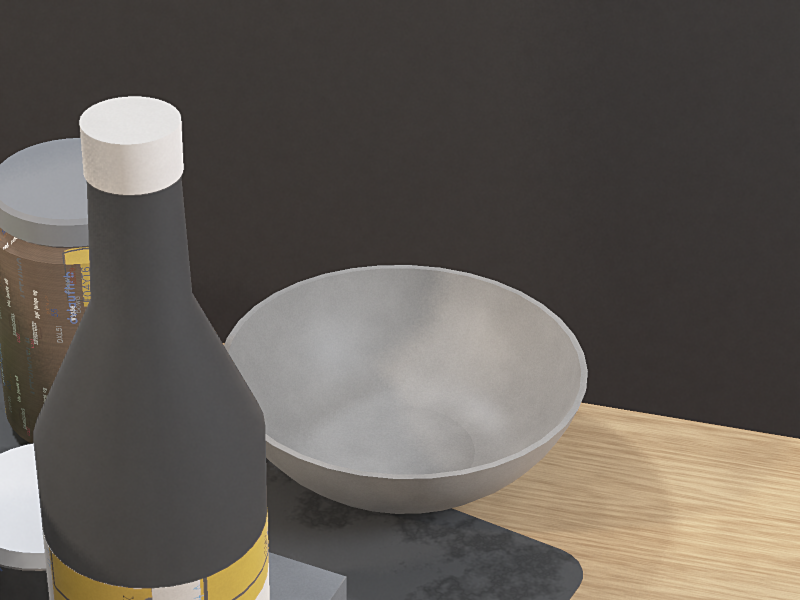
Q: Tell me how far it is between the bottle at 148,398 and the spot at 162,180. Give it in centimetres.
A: approx. 7.2cm
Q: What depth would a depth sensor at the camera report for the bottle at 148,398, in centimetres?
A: approx. 60.5cm
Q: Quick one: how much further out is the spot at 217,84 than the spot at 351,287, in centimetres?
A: approx. 35.5cm
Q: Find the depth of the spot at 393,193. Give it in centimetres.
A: approx. 133.7cm
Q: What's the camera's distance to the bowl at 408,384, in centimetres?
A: approx. 97.0cm
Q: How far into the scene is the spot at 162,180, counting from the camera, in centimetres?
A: approx. 57.7cm
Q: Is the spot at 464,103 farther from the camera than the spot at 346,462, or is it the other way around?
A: the spot at 464,103
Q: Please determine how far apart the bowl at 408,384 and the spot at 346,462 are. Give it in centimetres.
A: approx. 6.6cm
